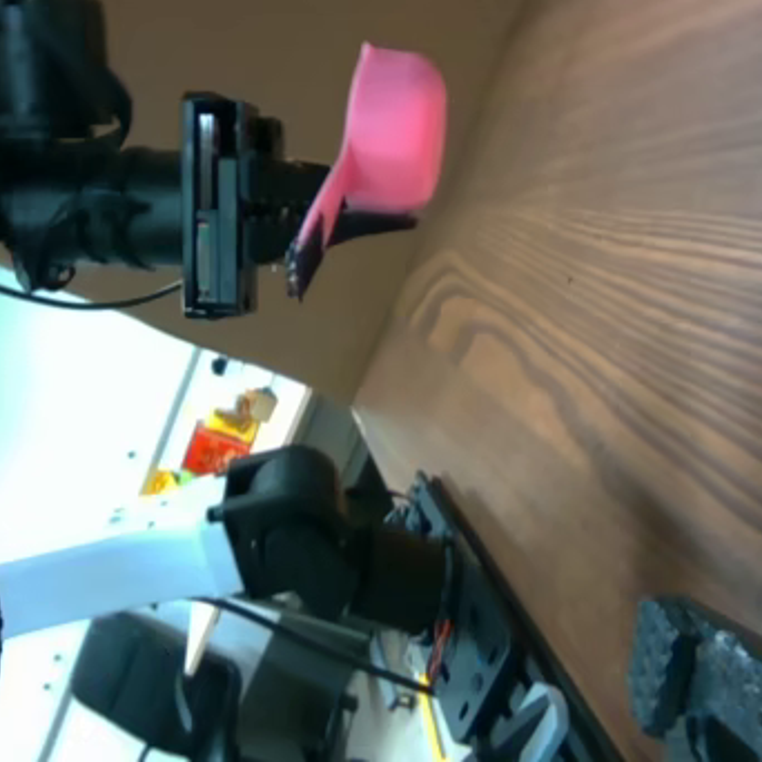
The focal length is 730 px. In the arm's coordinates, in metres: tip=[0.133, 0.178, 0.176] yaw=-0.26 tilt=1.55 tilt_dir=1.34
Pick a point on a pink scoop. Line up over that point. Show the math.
Pink scoop: at (382, 181)
Where the gripper would land: right of the image
Error right in the image: about 0.013 m, after correcting for the viewing angle (in raw pixels, the point is left of the landing spot)
Error up in the image: about 0.234 m
Image right, in the arm's axes = (cos(yaw), sin(yaw)) = (cos(-0.26), sin(-0.26)) = (0.966, -0.257)
Image up, in the arm's axes = (-sin(yaw), cos(yaw)) = (0.257, 0.966)
Move = error right * image right + error up * image up = 0.013 * (0.966, -0.257) + 0.234 * (0.257, 0.966) = (0.073, 0.223) m
Goal = tip + move = (0.133, 0.178) + (0.073, 0.223) = (0.206, 0.401) m
Distance to move = sqrt(0.073^2 + 0.223^2) = 0.235 m
Lined up before moving (within 0.02 m)? 0.235 >= 0.02, so no
